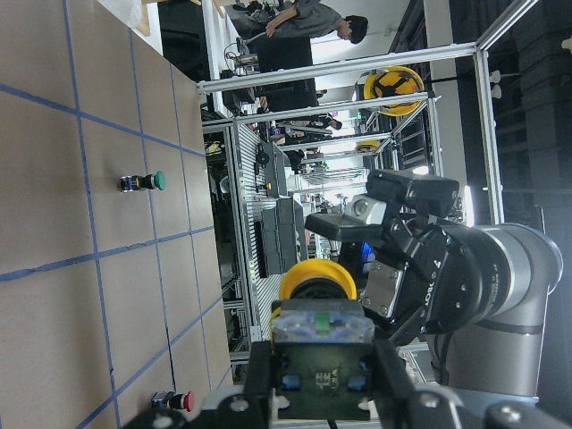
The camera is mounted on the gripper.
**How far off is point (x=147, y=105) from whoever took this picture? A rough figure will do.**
96 cm.

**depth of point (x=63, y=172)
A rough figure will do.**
63 cm.

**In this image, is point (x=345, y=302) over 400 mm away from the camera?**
No.

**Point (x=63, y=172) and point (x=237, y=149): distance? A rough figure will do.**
135 cm.

